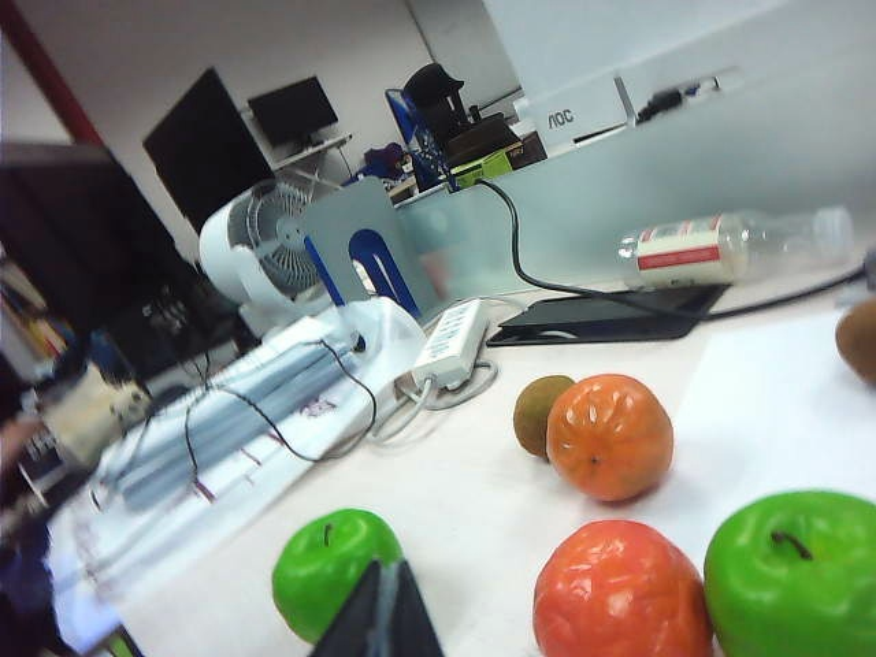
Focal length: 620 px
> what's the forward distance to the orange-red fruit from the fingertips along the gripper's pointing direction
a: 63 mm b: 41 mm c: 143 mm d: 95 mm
d: 95 mm
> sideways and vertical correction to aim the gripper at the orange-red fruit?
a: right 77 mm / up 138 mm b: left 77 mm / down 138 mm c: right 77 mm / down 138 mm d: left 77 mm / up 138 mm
c: right 77 mm / down 138 mm
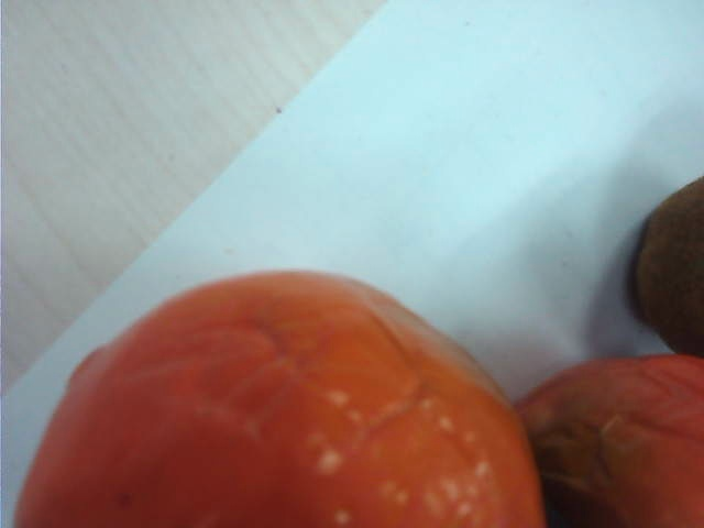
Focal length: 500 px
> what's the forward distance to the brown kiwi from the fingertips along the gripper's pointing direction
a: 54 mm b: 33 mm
a: 54 mm
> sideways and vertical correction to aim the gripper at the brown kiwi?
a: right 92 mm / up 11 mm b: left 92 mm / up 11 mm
a: right 92 mm / up 11 mm
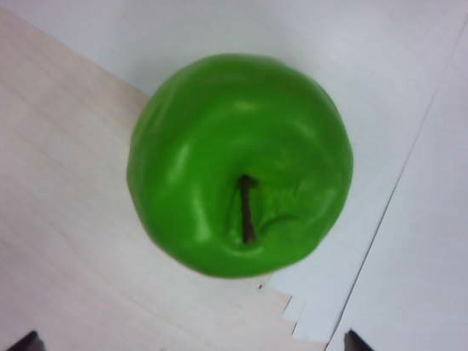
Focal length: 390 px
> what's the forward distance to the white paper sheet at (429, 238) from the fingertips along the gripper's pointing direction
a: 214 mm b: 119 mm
b: 119 mm
